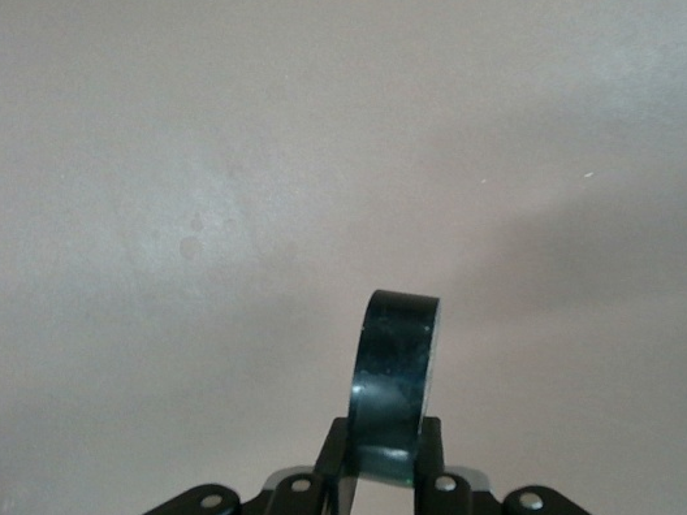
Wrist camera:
Prompt: To grasp the black roll @ (394, 384), what opening width is needed (inches)?
Response: The black roll @ (394, 384) is approximately 0.8 inches in width.

Prompt: How much distance separates the camera from the black roll @ (394, 384) (inches)?
Response: Along the camera's viewing axis, the black roll @ (394, 384) is 5.2 inches out.

Prompt: What would a ruler say the black roll @ (394, 384) is, lengthwise (inches)?
Response: The object referred to as the black roll @ (394, 384) is roughly 2.0 inches long.

